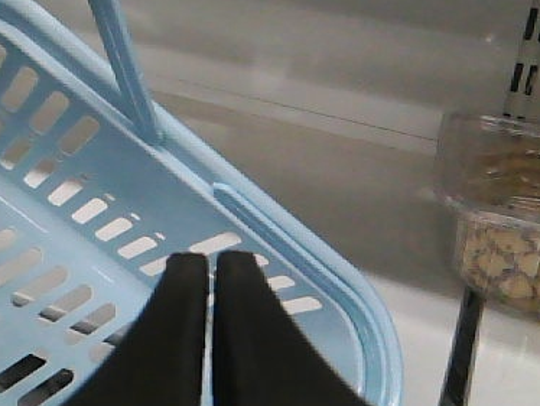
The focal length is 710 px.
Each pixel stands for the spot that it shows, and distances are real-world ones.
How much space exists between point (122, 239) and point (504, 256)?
261 millimetres

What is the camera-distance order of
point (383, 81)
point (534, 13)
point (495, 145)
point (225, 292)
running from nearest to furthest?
point (225, 292) < point (495, 145) < point (534, 13) < point (383, 81)

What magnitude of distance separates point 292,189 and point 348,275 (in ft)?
1.061

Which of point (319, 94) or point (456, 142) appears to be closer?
point (456, 142)

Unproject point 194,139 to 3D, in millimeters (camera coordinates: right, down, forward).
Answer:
(-30, -25, 284)

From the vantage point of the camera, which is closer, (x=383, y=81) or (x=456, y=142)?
(x=456, y=142)

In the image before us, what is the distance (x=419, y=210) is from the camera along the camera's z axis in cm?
61.8

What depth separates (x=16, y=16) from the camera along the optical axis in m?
0.249

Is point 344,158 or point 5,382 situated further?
point 344,158

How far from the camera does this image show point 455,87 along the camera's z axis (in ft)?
2.133

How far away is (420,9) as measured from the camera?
62.6 centimetres

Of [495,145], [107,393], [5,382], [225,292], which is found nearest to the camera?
[107,393]

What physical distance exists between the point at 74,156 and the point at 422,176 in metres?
0.420

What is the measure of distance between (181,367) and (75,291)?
30.6 cm

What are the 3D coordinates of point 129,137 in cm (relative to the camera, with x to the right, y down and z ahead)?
(-5.5, -2.5, 27.7)

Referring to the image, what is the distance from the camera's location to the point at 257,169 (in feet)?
2.151

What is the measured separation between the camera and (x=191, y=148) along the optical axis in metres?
0.281

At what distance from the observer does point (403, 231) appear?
23.29 inches

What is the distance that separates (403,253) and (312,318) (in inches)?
10.32

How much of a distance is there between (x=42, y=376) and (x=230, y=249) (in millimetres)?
134

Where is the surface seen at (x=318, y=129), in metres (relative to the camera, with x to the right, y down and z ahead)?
(0.049, -0.074, 0.723)

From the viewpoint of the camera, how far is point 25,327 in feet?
1.203

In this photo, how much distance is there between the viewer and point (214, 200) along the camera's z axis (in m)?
0.286
